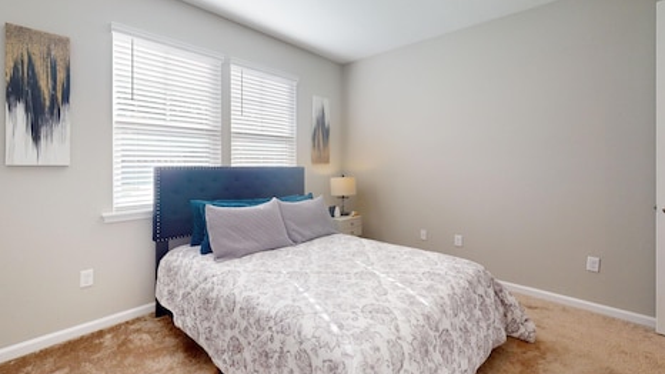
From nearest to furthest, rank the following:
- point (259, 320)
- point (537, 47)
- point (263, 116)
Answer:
point (259, 320), point (537, 47), point (263, 116)

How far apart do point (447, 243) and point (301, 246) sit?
1773 millimetres

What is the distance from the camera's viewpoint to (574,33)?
8.56 feet

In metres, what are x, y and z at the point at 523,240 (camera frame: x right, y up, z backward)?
(1.78, -0.48, -3.03)

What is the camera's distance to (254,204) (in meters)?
2.86

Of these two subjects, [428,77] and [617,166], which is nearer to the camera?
[617,166]

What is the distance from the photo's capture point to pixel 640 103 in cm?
239

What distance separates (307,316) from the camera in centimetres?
144

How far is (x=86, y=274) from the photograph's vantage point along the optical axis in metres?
2.30

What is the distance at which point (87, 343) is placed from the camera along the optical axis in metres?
2.20

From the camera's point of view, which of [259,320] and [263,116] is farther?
[263,116]

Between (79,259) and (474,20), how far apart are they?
12.8 ft

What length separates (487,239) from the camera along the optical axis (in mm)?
3233

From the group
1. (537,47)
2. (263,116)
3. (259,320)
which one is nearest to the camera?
(259,320)

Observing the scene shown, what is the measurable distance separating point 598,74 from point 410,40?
1.78 meters

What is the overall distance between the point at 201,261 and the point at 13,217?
3.81 ft

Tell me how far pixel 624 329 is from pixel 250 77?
3.81 meters

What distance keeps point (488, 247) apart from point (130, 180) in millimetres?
3290

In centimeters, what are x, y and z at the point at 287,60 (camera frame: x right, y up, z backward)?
(-53, 148, -361)

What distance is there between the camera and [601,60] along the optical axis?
8.25 ft

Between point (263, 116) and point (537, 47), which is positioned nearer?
point (537, 47)

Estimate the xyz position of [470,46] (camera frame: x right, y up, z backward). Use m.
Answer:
(1.41, 1.45, -3.18)

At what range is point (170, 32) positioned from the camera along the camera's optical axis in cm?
260
